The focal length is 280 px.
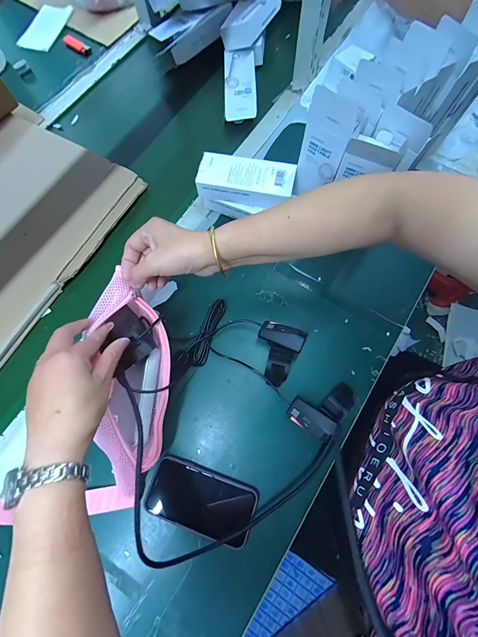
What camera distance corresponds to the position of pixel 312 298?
489mm

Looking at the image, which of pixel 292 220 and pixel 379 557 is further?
pixel 292 220

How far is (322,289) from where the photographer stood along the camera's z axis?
1.612ft

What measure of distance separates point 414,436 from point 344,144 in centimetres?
36.7

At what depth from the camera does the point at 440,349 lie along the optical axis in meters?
1.164

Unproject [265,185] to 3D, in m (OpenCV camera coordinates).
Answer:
(0.044, -0.221, 0.463)

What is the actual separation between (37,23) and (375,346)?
1174mm

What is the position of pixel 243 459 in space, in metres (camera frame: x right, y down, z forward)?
(0.006, 0.213, 0.421)

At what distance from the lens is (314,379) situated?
452mm

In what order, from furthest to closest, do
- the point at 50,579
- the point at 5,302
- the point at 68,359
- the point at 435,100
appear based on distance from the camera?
the point at 5,302 > the point at 435,100 > the point at 68,359 > the point at 50,579

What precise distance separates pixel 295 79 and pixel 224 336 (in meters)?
0.615

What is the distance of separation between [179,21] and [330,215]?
738 mm

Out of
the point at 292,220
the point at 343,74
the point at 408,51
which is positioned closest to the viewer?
the point at 292,220

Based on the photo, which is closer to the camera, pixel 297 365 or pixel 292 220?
pixel 292 220

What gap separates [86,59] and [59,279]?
623 mm

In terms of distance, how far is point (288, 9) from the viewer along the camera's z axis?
2.291 ft

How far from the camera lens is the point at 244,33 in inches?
23.05

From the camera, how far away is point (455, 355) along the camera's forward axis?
3.787ft

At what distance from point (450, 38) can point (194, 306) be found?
50.8 cm

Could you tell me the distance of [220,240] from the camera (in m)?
0.316

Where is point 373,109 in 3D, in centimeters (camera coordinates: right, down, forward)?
(18.1, -28.2, 37.6)

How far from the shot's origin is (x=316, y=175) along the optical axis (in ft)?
1.494
